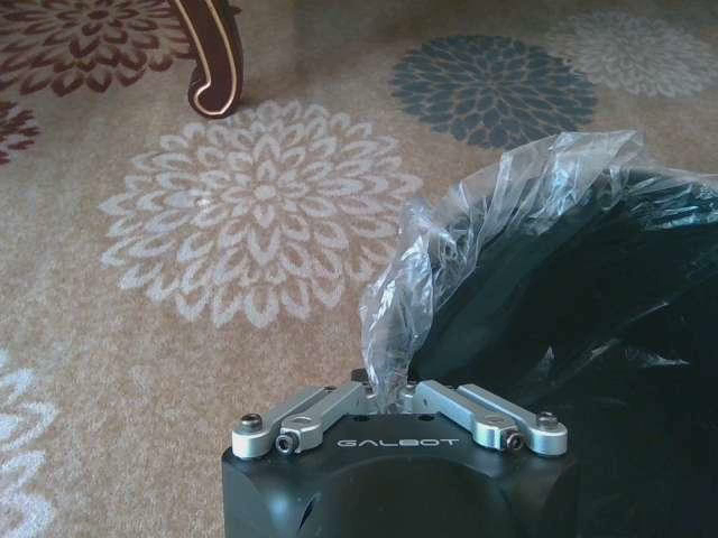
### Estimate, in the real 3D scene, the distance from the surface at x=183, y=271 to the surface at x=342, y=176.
~26.4 cm

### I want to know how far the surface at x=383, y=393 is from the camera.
~17.4 cm

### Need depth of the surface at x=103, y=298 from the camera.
~52.7 cm

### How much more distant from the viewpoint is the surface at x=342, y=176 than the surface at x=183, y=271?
~10.6 cm

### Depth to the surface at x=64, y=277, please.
~54.3 cm

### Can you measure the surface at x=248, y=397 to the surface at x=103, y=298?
~22.5 cm

